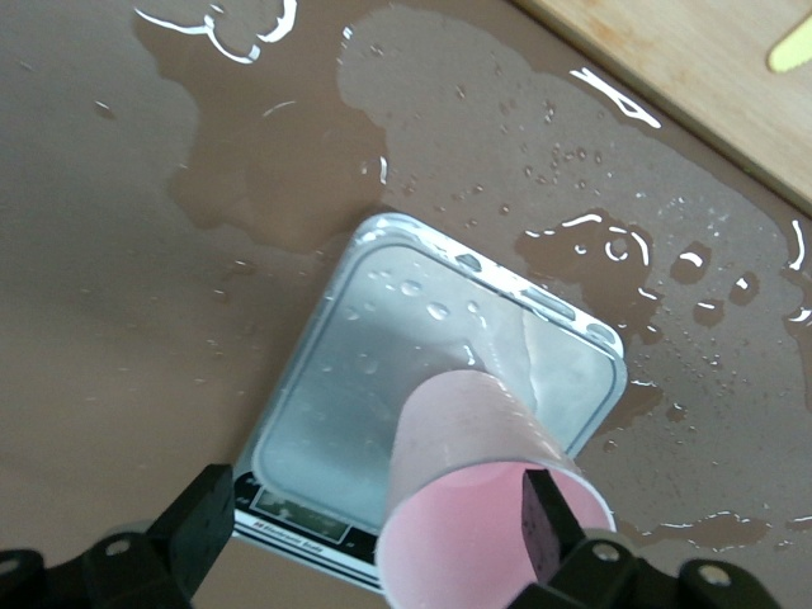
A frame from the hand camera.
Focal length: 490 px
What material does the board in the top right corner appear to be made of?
It appears to be made of wood.
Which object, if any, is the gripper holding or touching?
One of its fingers reaches inside the pink cup.
How far must you still advance to be level with the brushed-metal scale located at column 379, row 379 (cm)?
6.3 cm
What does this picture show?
A robot gripper with black fingers is at a pink cup over a flat digital scale, on a wet brownish-grey surface with a wooden board in the corner.
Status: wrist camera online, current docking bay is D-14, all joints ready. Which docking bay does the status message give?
Bay D-14
